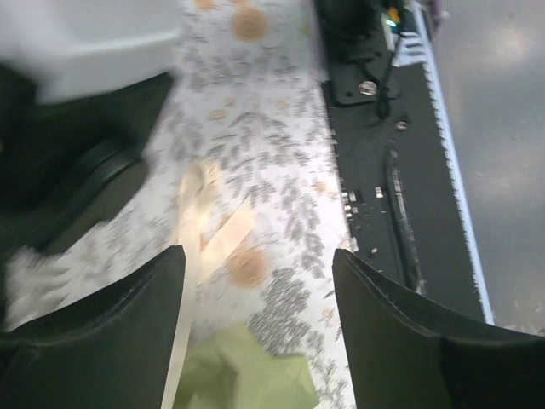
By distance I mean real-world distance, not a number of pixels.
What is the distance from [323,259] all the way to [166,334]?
26.6cm

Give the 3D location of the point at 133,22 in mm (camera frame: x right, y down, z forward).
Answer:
(-38, -50, 100)

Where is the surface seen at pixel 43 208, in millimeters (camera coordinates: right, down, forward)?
(-78, 1, 122)

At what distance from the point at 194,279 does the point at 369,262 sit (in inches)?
6.96

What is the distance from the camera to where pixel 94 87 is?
0.103m

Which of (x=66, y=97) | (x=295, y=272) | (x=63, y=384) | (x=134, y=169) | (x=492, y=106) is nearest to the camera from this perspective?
(x=63, y=384)

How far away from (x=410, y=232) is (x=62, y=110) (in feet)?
1.141

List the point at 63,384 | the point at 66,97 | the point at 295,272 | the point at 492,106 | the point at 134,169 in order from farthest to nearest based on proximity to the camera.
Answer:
the point at 492,106, the point at 295,272, the point at 134,169, the point at 66,97, the point at 63,384

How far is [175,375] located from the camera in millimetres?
284

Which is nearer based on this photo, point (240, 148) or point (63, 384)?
point (63, 384)

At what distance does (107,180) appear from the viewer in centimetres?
12.1

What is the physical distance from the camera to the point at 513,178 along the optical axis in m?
0.395

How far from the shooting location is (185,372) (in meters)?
0.284

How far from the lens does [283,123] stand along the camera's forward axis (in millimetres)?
386

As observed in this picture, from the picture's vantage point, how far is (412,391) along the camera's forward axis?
71 mm

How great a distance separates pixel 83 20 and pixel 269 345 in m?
0.328

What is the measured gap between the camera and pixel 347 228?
0.377m

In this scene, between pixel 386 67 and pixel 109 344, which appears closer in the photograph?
pixel 109 344

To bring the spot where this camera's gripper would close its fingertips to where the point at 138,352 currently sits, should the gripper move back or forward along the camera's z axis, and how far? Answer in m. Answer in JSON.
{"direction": "back", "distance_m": 0.055}

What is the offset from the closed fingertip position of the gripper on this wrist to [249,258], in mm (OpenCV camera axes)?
(-19, 34, 217)

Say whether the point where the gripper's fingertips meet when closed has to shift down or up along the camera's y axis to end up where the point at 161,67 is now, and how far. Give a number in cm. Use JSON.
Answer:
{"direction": "up", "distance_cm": 6.6}

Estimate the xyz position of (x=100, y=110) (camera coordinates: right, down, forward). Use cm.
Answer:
(-5.4, -2.9, 11.3)

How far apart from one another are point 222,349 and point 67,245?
0.176 m

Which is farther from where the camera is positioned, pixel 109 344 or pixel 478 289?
pixel 478 289

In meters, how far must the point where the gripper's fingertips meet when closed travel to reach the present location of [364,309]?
0.055

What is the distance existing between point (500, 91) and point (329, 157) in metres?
0.208

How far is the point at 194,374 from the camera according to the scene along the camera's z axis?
0.286 m
